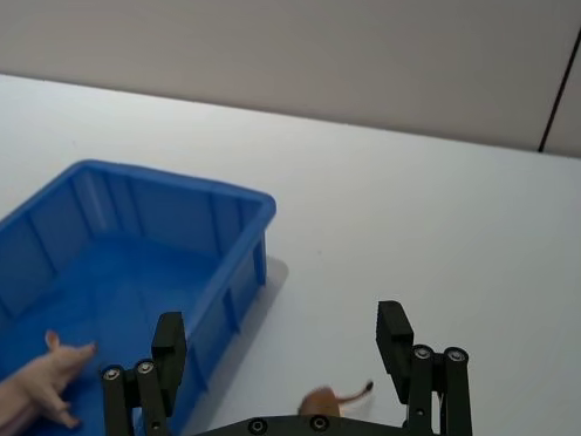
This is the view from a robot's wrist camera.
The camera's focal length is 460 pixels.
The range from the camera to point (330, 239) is 39.3 cm.
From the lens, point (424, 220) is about 40.8 cm away.
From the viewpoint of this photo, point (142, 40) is 57.0 cm away.
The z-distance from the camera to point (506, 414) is 27.7 cm.
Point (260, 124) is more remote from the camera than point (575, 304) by 21.1 cm.
